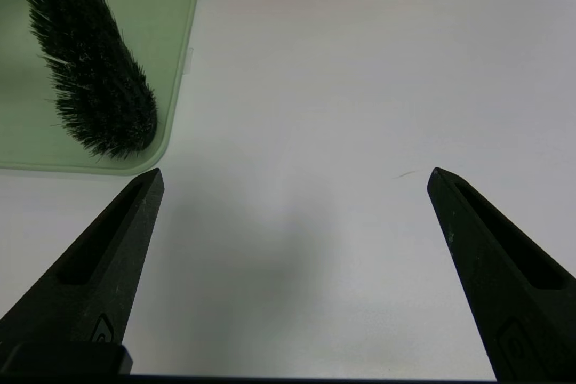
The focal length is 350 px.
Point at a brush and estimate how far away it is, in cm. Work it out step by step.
Location: (106, 108)
Edges: (54, 86), (135, 61)
Size in pixels = √((135 − 54)² + (86 − 61)²) = 85 px
Actual size ≈ 6.0 cm
Distance from the camera = focal length × actual size / size in pixels = 350 × 6.0 / 85 = 24.7 cm
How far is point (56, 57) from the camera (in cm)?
24.4
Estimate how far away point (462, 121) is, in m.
0.30
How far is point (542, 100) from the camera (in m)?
0.30
